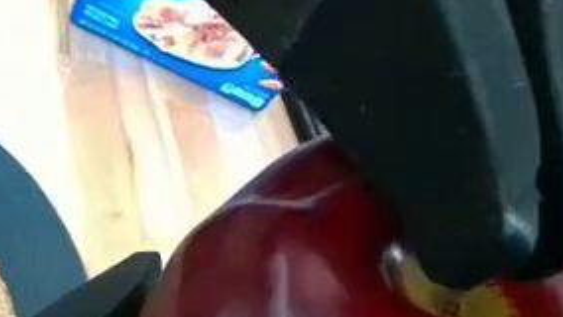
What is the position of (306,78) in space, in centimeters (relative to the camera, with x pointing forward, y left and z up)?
(7.9, -0.3, 1.0)

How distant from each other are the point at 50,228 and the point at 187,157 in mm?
152

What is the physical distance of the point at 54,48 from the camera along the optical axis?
53.2 cm

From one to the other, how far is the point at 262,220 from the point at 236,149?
1.691ft

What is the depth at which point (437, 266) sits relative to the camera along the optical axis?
0.222 feet

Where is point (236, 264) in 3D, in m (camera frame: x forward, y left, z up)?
(0.073, 0.005, -0.012)

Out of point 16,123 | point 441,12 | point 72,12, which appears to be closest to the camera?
point 441,12

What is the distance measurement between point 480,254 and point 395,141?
1.5cm

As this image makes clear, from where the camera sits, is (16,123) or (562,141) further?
(16,123)

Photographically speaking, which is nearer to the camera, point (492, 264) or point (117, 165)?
point (492, 264)

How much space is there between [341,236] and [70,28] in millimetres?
535

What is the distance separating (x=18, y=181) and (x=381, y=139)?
1.330 ft

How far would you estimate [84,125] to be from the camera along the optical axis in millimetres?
501

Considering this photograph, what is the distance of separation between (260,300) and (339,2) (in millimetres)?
34

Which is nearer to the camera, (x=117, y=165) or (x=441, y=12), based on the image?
(x=441, y=12)

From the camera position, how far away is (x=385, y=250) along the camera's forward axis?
73 millimetres

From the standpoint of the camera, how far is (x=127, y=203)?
1.569 feet

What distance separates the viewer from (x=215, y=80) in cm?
60.9

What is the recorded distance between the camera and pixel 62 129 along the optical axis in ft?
1.590

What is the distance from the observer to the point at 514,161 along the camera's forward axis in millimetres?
62

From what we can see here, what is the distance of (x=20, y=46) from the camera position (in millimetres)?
512

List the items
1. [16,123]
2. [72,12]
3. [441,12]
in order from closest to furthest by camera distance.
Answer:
[441,12], [16,123], [72,12]

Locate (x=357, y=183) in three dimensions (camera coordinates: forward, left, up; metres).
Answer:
(0.079, -0.009, -0.003)
